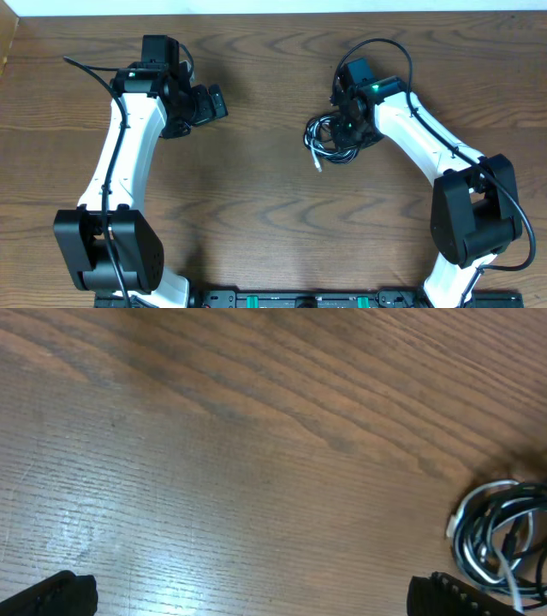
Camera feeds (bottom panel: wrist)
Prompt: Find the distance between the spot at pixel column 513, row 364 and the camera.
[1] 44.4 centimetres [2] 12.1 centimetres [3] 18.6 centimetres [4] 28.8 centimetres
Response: 4

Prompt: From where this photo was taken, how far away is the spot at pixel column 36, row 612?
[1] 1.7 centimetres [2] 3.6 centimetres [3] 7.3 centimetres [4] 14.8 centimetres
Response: 3

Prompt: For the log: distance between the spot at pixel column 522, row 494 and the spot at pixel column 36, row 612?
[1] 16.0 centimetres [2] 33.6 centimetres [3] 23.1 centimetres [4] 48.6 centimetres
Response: 2

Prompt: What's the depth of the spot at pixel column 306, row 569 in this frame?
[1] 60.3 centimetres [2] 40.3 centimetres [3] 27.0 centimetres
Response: 3

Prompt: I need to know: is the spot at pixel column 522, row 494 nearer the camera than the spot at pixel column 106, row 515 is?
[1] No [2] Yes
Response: 1

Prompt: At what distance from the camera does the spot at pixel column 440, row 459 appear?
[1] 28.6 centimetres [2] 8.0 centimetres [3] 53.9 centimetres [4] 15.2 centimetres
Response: 1

